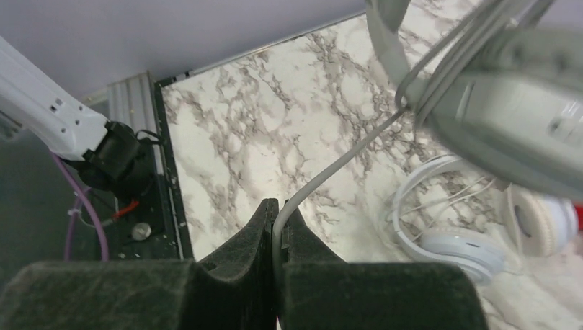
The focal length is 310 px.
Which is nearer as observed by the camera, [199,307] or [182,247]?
[199,307]

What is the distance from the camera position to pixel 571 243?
0.397 m

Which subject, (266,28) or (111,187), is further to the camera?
(266,28)

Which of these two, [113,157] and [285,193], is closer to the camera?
[113,157]

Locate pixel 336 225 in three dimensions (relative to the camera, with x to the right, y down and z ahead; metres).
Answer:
(0.065, 0.088, 0.455)

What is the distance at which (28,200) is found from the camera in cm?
55.6

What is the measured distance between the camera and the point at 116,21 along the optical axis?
1.928 feet

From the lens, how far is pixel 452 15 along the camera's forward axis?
0.653 metres

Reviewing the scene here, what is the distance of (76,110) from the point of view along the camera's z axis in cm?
37.5

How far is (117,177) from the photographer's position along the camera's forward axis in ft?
1.431

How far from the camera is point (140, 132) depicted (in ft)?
1.972

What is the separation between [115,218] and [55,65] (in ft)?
1.150

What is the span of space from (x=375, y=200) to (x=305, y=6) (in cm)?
47.7

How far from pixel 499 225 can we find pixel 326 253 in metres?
0.440

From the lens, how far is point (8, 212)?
1.801 feet

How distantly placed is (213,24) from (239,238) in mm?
662

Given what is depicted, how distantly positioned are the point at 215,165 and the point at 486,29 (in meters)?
0.466

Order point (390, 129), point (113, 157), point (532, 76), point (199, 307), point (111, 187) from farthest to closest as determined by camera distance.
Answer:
point (390, 129), point (111, 187), point (113, 157), point (532, 76), point (199, 307)

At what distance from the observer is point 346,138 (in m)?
0.530

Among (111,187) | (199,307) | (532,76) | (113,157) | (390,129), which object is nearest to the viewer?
(199,307)

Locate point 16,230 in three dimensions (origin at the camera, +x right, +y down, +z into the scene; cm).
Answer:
(-46.7, 11.1, 52.7)

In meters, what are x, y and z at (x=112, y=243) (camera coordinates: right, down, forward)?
(-0.281, 0.123, 0.487)
